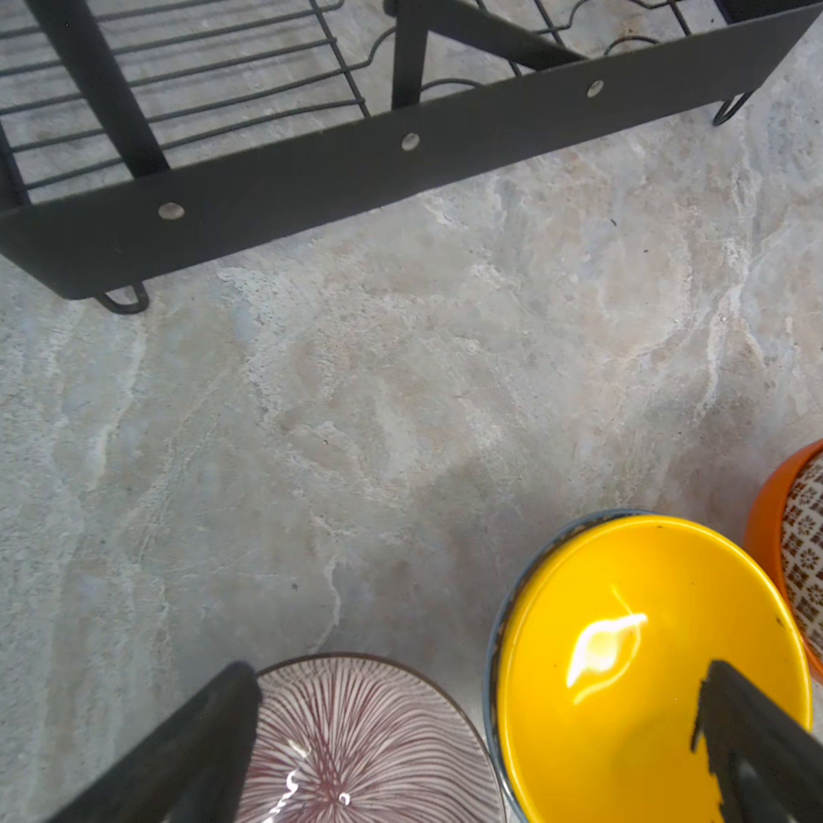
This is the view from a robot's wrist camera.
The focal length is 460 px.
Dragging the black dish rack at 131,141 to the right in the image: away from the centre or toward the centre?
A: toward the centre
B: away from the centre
A
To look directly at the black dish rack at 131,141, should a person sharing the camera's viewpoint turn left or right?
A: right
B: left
B
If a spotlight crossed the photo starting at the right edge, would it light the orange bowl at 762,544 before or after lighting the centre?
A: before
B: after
A
